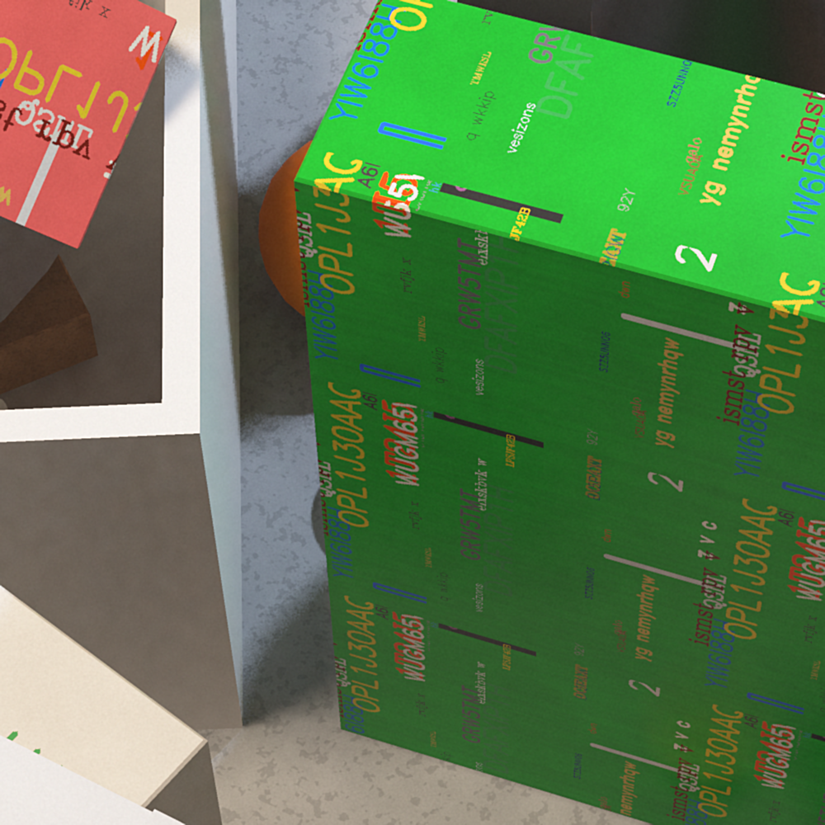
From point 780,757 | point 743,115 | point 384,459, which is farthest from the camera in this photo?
point 780,757

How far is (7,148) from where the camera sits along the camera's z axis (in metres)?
0.795

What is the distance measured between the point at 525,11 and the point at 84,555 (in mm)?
236

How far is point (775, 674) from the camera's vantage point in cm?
78.7

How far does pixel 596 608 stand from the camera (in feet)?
2.594

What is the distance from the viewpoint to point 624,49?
0.694 meters

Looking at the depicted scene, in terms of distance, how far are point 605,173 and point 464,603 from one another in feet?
0.591

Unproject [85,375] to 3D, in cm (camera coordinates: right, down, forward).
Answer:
(-11.1, -1.2, 98.0)

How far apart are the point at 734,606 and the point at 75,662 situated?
0.176 m

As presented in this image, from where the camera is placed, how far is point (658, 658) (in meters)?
0.802

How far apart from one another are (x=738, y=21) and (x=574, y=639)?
0.176m

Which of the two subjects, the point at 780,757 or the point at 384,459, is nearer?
the point at 384,459

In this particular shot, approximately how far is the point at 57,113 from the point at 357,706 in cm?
21.1

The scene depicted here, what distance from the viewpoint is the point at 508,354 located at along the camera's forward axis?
0.704 m

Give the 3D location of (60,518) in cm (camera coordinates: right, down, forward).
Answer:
(-9.7, 2.9, 80.1)

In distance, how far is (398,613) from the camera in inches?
32.75

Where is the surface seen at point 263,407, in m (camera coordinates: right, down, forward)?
(-0.050, -0.002, 0.976)

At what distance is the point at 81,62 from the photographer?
800 millimetres

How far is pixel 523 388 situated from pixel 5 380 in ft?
1.000

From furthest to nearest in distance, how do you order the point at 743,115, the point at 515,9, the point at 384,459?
the point at 515,9 > the point at 384,459 > the point at 743,115

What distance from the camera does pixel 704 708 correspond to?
816mm

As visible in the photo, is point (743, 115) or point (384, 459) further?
point (384, 459)
